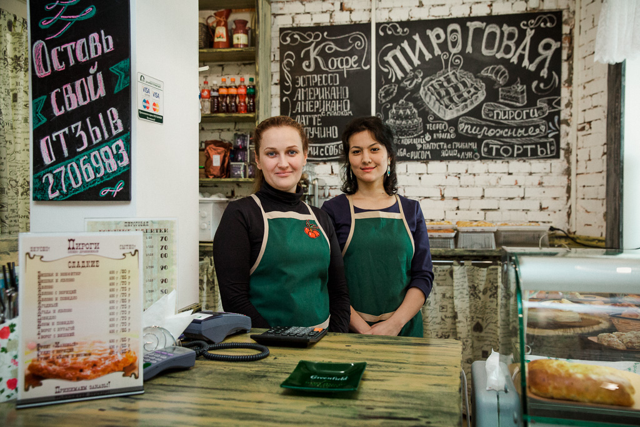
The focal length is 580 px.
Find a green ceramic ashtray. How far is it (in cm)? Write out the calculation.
Pixel: (325, 376)
Edge pixels: (280, 384), (362, 374)
Apparent size = sqrt((362 - 280)^2 + (384 - 374)^2) = 83 px
Physical size ≈ 15.7 cm
Distance = focal length * physical size / apparent size = 580 * 15.7 / 83 = 109.7 cm
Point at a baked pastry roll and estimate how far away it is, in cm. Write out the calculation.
Pixel: (579, 382)
Edge pixels: (527, 373), (634, 391)
Apparent size = sqrt((634 - 527)^2 + (391 - 373)^2) = 109 px
Physical size ≈ 21.8 cm
Distance = focal length * physical size / apparent size = 580 * 21.8 / 109 = 116.0 cm
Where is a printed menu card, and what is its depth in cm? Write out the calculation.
Pixel: (79, 316)
Edge pixels: (72, 401), (87, 233)
Apparent size = sqrt((87 - 72)^2 + (401 - 233)^2) = 169 px
Physical size ≈ 30.7 cm
Distance = focal length * physical size / apparent size = 580 * 30.7 / 169 = 105.4 cm
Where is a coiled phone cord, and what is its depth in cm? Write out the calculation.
Pixel: (208, 347)
Edge pixels: (182, 346), (268, 354)
Apparent size = sqrt((268 - 182)^2 + (354 - 346)^2) = 86 px
Physical size ≈ 19.3 cm
Distance = focal length * physical size / apparent size = 580 * 19.3 / 86 = 130.2 cm
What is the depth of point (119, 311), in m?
1.085
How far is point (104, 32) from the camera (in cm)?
177.7
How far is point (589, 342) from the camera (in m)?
1.235
